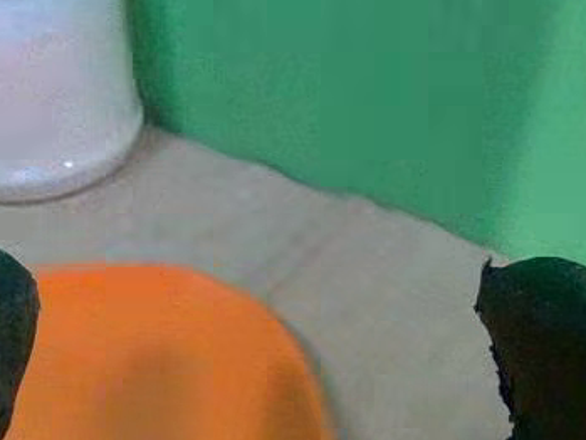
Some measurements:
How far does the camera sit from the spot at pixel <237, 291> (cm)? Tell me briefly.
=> It's roughly 24.0 centimetres from the lens.
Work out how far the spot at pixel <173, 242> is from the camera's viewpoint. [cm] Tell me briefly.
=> Looks like 28.9 centimetres.
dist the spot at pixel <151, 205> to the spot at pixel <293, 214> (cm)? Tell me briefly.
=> It comes to 6.6 centimetres.
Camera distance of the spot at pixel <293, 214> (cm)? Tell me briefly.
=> It's roughly 30.2 centimetres from the lens.
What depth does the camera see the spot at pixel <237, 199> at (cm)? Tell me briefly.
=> Its depth is about 31.3 centimetres.
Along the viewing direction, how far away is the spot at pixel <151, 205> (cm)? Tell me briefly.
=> Maybe 31.1 centimetres.
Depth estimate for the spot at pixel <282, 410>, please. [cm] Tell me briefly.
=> That's 20.3 centimetres.
